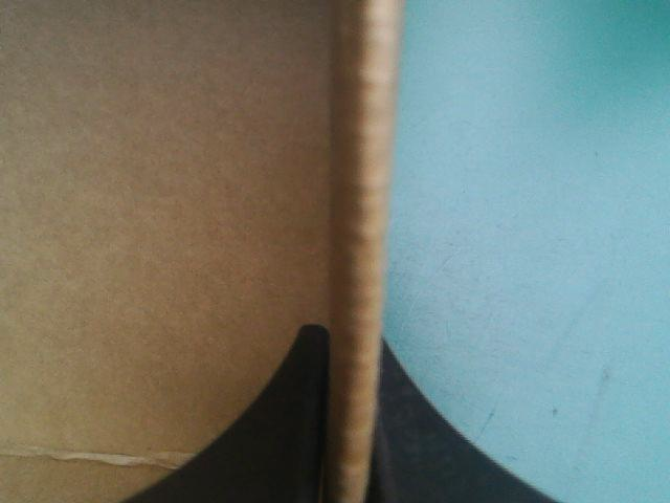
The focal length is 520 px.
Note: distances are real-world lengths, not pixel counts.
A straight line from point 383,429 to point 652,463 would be 12.0 in long.
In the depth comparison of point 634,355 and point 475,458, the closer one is point 475,458.
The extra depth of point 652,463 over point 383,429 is 8.8 in.
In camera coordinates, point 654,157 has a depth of 14.0 in.
